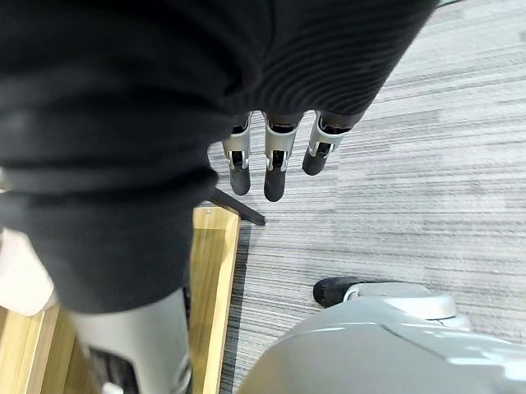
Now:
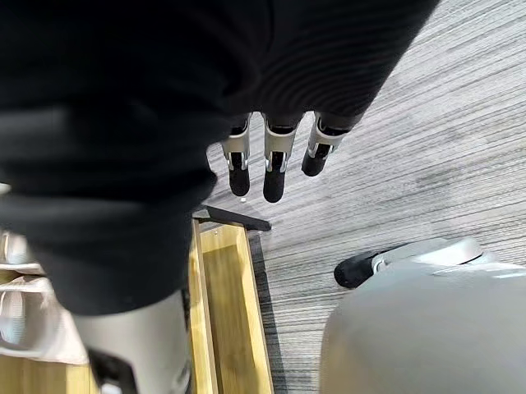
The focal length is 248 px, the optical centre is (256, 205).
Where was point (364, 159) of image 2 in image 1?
[379, 185]
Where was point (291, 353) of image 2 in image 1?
[247, 352]
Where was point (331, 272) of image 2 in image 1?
[311, 285]
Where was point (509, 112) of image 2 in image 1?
out of view
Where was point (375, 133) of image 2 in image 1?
[398, 162]
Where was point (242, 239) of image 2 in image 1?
[232, 226]
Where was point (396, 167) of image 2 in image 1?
[408, 203]
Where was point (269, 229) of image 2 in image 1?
[262, 224]
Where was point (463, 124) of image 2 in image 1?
[489, 181]
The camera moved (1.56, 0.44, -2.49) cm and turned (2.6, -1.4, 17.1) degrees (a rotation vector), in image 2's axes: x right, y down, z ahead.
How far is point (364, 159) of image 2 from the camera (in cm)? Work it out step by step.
Same point in image 1: (379, 185)
Lens distortion: small
With the camera's turn undone = (379, 185) rotated by (-2.6, 1.4, -17.1) degrees = (376, 160)
Parallax in x = 376 − 364 = 12 px
Pixels from centre = 376 − 256 = 120 px
Depth = (focal length × move right − pixels from centre × move ahead) / parallax = (248 × 1.56 − 120 × (-2.49)) / 12 = (386.88 − (-298.8)) / 12 = 685.68 / 12 = 57.1 cm
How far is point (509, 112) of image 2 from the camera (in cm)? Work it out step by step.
Same point in image 1: out of view, so can't triangulate
Estimated depth ≈ 45.5 cm
